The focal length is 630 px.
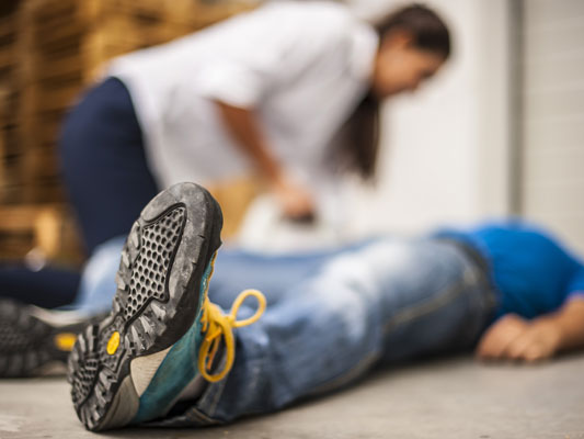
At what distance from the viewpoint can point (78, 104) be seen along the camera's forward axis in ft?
5.62

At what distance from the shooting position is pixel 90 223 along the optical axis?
62.9 inches

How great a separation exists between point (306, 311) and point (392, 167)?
304 centimetres

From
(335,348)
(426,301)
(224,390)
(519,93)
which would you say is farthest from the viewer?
(519,93)

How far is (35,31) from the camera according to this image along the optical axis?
9.99 feet

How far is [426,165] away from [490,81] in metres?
0.61

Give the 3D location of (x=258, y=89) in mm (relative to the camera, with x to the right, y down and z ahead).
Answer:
(-92, -353, 1706)

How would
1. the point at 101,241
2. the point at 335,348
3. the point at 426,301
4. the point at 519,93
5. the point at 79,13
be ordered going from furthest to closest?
the point at 519,93, the point at 79,13, the point at 101,241, the point at 426,301, the point at 335,348

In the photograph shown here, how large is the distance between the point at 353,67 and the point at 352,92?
0.09 m

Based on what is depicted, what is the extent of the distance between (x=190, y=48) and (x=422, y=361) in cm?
101

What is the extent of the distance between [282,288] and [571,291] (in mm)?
675

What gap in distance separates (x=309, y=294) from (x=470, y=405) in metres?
0.32

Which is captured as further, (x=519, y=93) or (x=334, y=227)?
(x=519, y=93)

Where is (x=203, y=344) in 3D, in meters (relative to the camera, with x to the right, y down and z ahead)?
(-0.11, 0.16, 0.80)

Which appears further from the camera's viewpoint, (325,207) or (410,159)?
(410,159)

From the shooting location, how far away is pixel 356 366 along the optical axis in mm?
1075

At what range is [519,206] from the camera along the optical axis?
349cm

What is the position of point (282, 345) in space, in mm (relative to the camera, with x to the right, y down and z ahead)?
(-15, 189, 943)

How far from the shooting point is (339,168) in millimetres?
2060

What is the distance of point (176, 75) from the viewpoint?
167 centimetres

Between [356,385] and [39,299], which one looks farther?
[39,299]

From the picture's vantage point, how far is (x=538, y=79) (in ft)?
11.3

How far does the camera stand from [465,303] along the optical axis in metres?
1.28
